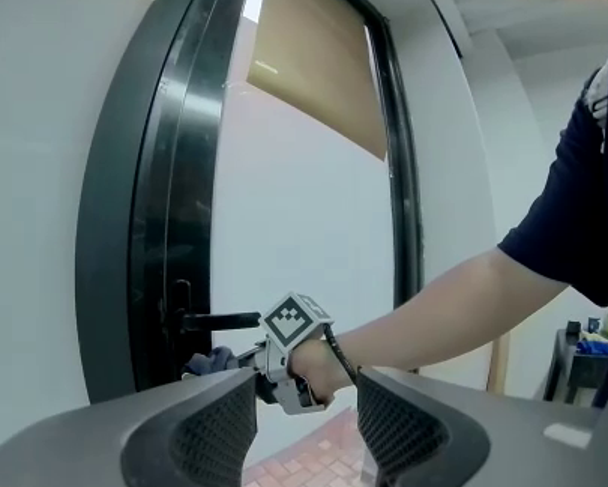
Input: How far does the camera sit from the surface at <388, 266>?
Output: 76.9 cm.
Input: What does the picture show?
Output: A person's arm reaches toward a dark-framed door with a black handle, with a hand-held device bearing a marker cube at the wrist, seen from between two gripper jaws.
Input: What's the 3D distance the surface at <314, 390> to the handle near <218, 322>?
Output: 16.5 cm.
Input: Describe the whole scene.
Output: A dark-framed door with a black lever handle stands in a room with white walls, and a person in a dark short-sleeved top reaches toward it. A white cube with a black and white marker pattern sits by their hand. Two dark gripper jaws fill the bottom of the view, with reddish tiles on the floor beyond.
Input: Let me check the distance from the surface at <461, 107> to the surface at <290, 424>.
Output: 124.7 cm.
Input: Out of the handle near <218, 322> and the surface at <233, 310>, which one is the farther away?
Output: The surface at <233, 310>.
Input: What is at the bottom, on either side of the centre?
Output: Those are the two dark jaws of a gripper.
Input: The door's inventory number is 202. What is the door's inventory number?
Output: The door's inventory number is 202.
